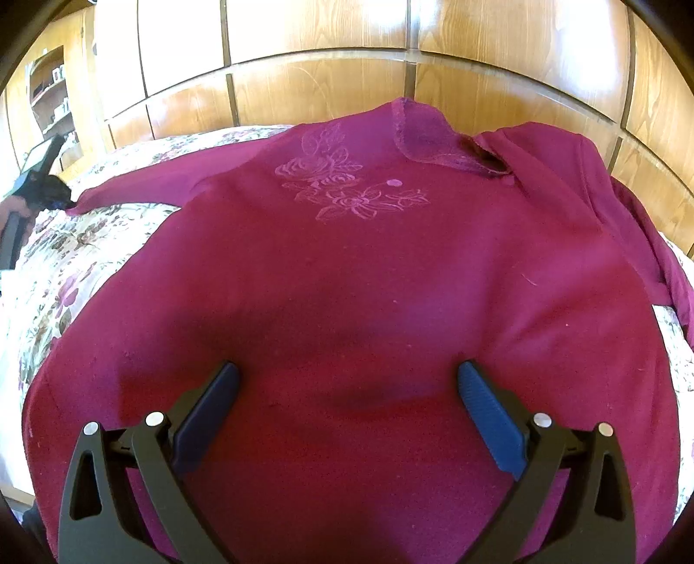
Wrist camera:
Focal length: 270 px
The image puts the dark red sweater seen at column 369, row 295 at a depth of 0.12 meters.
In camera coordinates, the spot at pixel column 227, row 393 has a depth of 0.09 meters.
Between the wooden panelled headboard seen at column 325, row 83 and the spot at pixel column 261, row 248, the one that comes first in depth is the spot at pixel column 261, row 248.
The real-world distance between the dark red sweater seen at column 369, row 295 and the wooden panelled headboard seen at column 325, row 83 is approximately 0.46 meters.
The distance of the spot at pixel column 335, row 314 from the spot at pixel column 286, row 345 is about 0.03 meters.
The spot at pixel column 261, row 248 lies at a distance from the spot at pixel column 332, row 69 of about 0.42 meters.
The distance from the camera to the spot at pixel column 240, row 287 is 0.13 meters.
